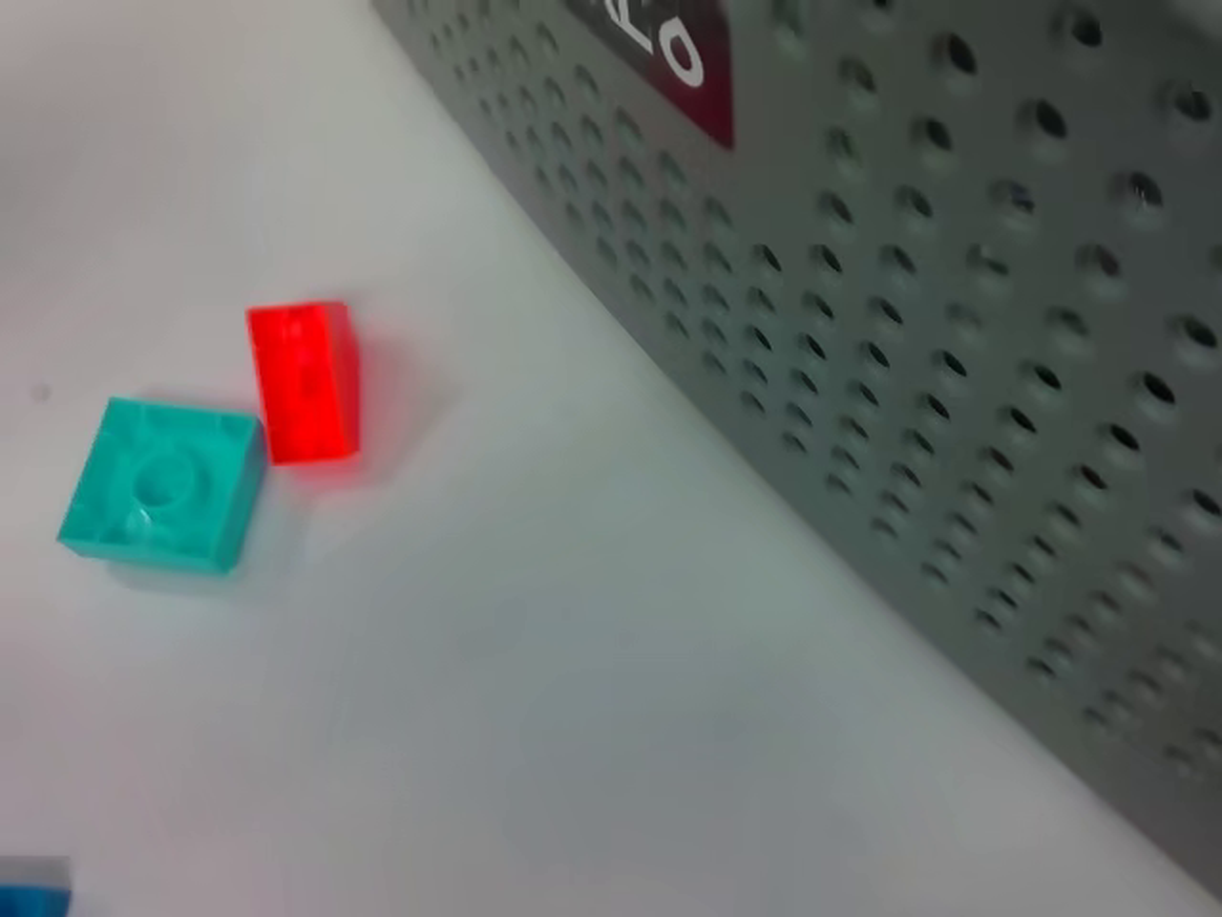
(1) How broad is the red block in cm?
Solution: It's about 2.0 centimetres across.
(2) what length is the red block
I need it in cm.
Solution: Maybe 3.1 centimetres.
(3) i need the depth for the red block
I need it in cm.
Solution: 22.7 centimetres.
